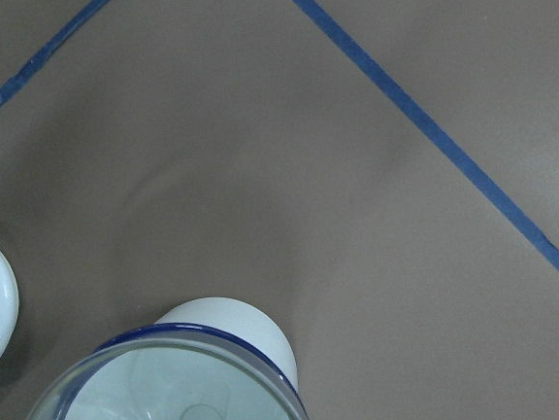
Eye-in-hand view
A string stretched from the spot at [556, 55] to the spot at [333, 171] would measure 152 mm.
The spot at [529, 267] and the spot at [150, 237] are 228 mm apart.
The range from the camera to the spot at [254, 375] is 177 mm.
